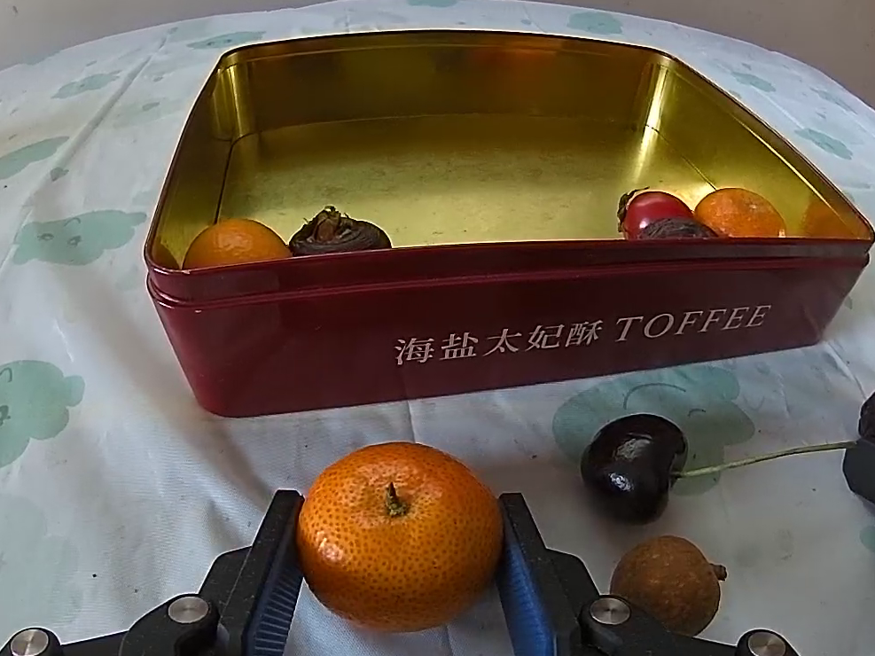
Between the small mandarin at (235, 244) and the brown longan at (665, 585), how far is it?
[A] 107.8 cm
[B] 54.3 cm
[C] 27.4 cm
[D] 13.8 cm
D
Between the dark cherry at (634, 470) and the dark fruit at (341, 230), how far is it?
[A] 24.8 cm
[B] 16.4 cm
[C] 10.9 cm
C
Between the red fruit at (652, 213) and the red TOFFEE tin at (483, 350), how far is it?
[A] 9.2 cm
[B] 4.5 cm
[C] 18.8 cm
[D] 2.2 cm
A
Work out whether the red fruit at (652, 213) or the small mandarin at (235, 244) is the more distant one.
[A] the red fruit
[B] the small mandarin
A
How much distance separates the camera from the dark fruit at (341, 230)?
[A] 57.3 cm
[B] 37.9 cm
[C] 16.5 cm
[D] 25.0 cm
C
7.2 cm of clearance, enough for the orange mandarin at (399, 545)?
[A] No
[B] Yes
B
